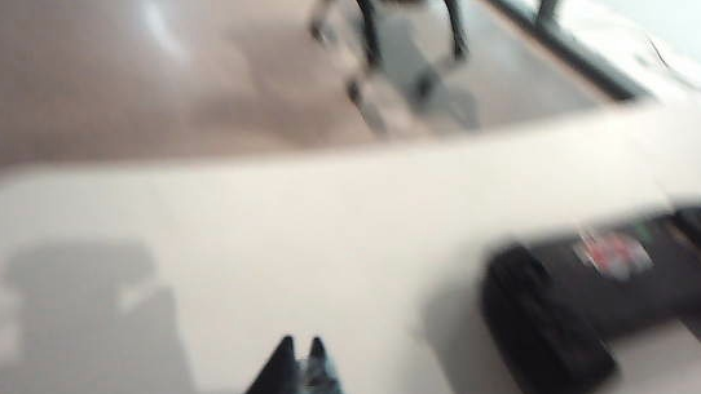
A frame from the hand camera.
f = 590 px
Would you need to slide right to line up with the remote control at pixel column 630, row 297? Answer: Yep.
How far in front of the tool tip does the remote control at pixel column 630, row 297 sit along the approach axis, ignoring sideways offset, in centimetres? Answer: 23 centimetres.
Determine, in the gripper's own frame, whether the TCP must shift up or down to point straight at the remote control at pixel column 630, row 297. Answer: Down.
